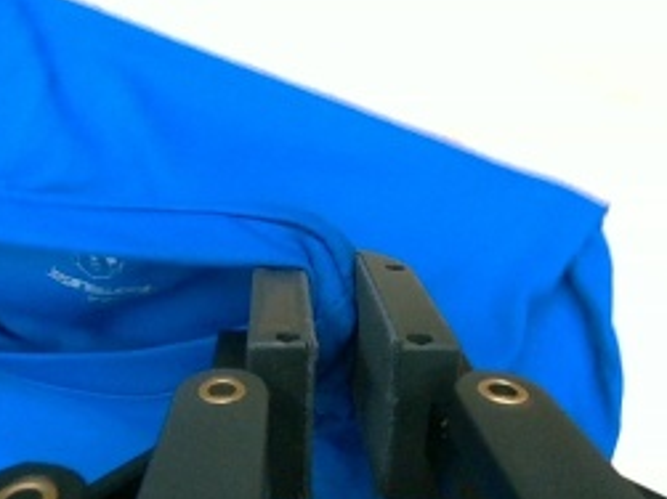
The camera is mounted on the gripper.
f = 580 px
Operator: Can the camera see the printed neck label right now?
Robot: Yep.
